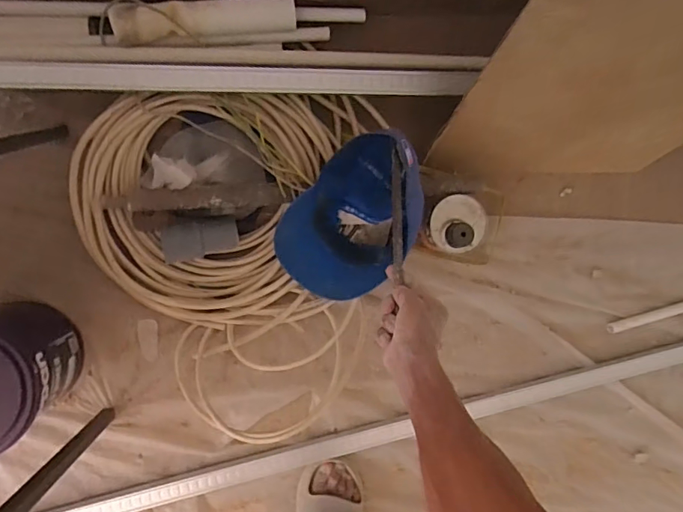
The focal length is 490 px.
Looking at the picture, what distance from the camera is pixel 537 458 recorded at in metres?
0.95

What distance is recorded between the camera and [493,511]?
33.3 cm

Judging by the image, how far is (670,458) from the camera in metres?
0.97

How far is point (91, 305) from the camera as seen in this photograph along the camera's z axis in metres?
0.82

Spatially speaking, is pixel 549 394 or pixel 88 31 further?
pixel 549 394

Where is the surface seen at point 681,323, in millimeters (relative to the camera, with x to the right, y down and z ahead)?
(674, 134, 976)

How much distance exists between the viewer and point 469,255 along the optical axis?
2.866 feet

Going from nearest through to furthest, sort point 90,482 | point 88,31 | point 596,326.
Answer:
1. point 88,31
2. point 90,482
3. point 596,326

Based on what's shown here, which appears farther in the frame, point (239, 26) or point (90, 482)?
point (90, 482)

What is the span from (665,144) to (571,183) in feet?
0.52

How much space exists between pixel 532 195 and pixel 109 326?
792mm

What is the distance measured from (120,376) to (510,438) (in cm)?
72.7

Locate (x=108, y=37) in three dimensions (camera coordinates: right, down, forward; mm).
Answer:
(-343, -321, 723)

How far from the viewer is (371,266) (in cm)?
76.7

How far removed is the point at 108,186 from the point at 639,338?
3.272 feet

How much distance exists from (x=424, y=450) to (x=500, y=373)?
572 mm

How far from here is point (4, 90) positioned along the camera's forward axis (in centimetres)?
70.4

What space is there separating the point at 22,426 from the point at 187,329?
10.29 inches

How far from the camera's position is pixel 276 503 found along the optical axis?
0.89 m

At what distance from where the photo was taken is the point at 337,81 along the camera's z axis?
75.3 centimetres

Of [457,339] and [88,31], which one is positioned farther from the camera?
[457,339]

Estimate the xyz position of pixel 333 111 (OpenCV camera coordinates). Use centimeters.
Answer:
(-1.3, -24.4, 83.2)

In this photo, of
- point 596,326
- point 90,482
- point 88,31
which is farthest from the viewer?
point 596,326
